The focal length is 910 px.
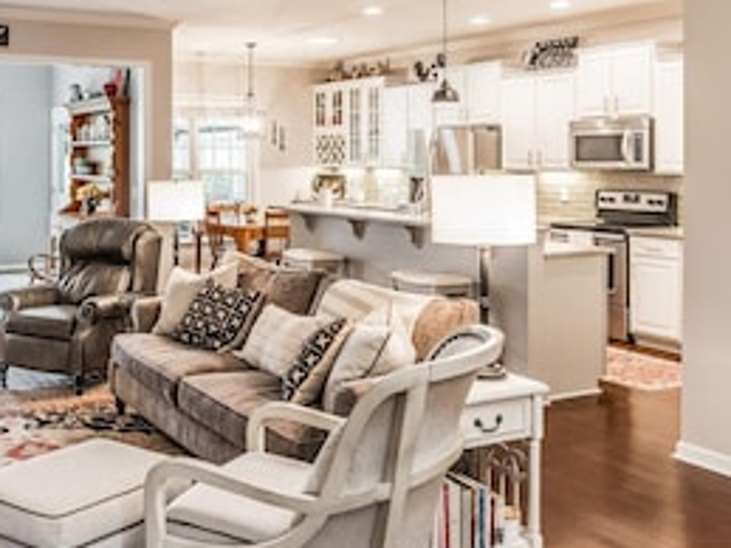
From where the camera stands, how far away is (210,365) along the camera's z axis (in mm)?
4251

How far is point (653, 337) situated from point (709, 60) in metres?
3.25

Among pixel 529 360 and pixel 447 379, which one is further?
pixel 529 360

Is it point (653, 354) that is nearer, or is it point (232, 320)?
point (232, 320)

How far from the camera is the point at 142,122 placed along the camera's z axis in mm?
7348

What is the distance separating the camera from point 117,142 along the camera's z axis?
785 cm

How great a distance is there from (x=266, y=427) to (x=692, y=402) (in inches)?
85.8

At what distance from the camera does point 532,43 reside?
8.29m

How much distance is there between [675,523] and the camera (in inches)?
155

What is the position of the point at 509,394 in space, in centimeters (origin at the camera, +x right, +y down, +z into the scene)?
(45, 37, 316)

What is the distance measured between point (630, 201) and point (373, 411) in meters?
5.84

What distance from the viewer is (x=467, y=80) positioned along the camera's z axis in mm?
8826

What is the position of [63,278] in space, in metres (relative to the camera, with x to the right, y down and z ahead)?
(-2.03, 0.04, 5.94)

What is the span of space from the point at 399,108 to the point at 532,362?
4.77 meters

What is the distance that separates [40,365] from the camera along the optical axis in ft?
17.5

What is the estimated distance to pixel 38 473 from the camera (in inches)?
115

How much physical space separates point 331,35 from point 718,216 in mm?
4906

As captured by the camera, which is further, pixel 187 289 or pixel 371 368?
pixel 187 289

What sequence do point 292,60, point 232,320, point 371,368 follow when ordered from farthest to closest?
point 292,60 → point 232,320 → point 371,368

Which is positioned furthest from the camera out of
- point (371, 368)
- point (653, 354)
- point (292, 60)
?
point (292, 60)

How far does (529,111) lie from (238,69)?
3844 millimetres

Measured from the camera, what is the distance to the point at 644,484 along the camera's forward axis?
436 cm

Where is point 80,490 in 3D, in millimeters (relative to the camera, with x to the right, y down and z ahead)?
(-881, 659, 2798)
